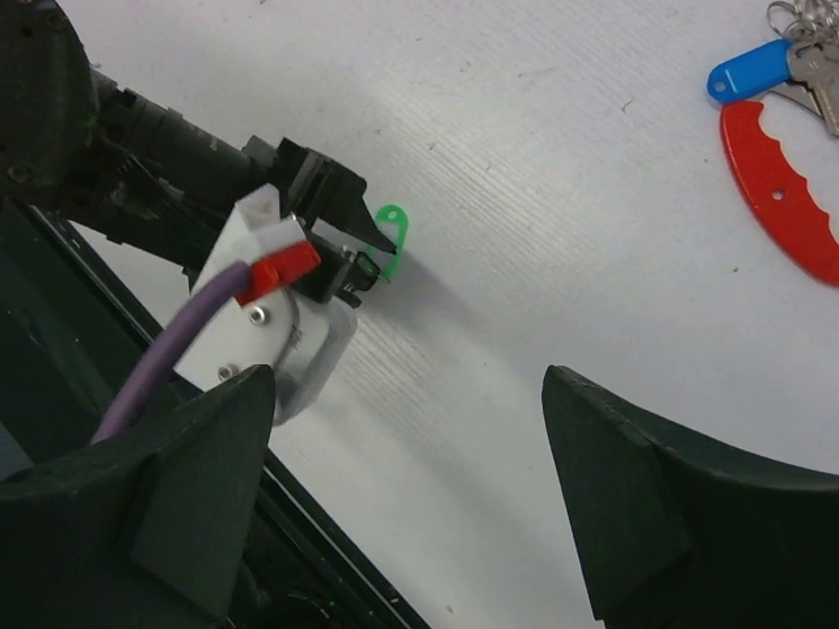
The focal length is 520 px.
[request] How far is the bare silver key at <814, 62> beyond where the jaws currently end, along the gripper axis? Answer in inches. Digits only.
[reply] 8
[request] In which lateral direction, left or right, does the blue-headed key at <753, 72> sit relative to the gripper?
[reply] right
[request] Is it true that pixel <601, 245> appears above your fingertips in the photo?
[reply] yes
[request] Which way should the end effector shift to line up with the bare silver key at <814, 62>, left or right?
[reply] right
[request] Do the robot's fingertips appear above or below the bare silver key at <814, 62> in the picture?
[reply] below
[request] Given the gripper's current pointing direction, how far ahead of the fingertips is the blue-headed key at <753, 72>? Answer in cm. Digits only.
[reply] 20
